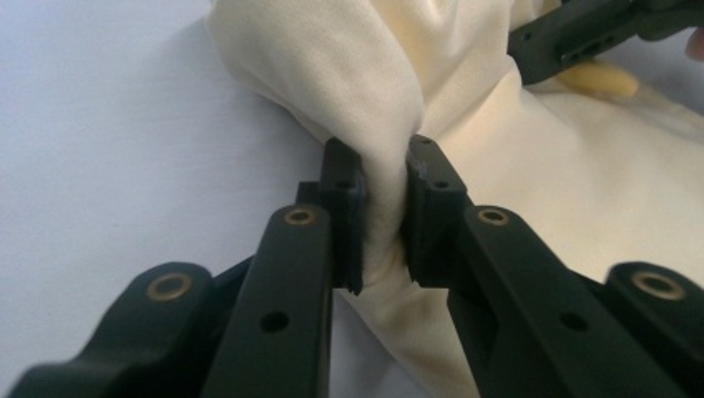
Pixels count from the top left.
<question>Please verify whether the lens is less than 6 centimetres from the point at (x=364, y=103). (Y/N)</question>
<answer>N</answer>
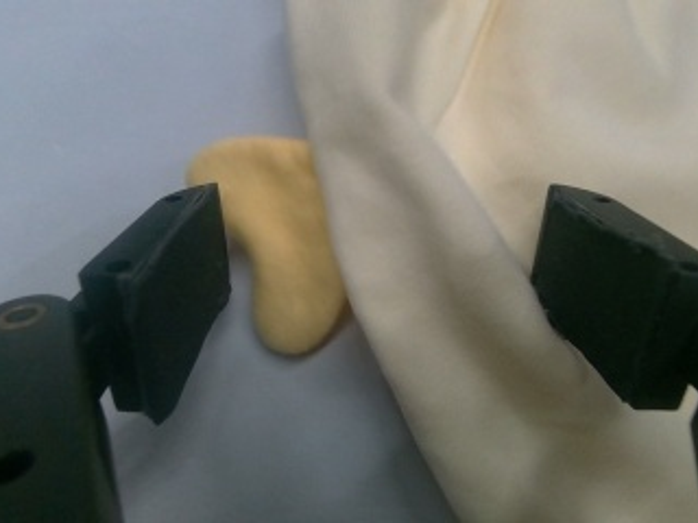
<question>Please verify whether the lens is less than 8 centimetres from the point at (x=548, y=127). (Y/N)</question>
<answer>N</answer>
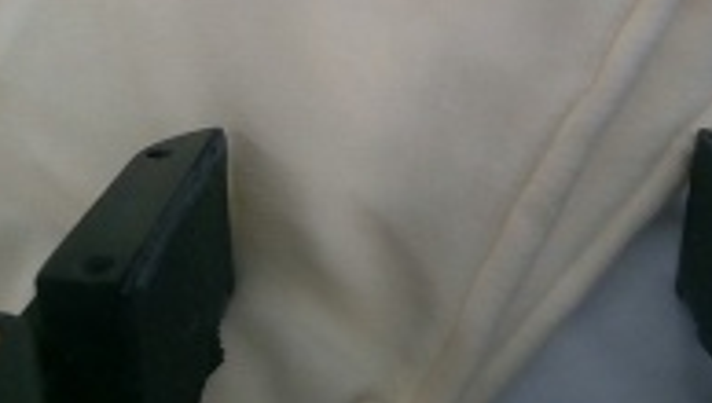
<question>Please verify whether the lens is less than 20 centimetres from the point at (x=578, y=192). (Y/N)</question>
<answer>Y</answer>
